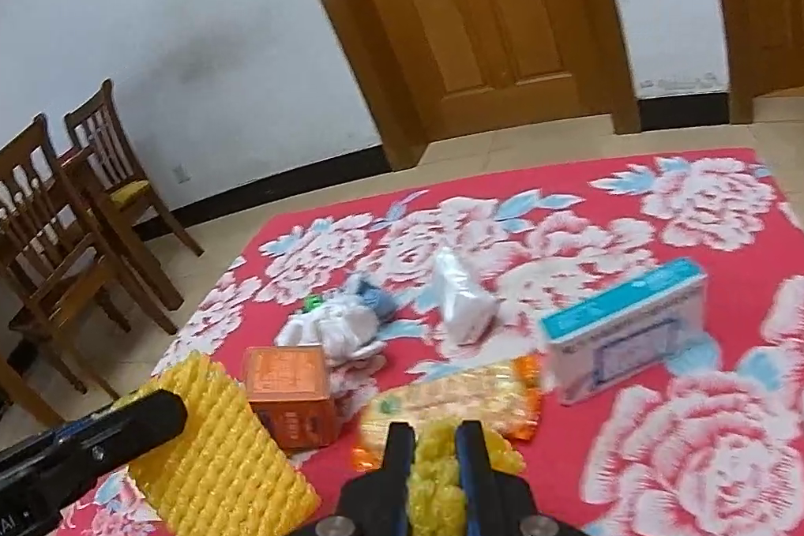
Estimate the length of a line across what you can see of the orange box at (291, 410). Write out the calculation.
Real span ≈ 6.2 cm
Edge pixels: (279, 347), (300, 450)
Span in the image = √((300 - 279)² + (450 - 347)²) = 105 px
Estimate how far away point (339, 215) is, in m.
0.507
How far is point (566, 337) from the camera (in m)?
0.216
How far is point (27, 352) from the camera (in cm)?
194.6
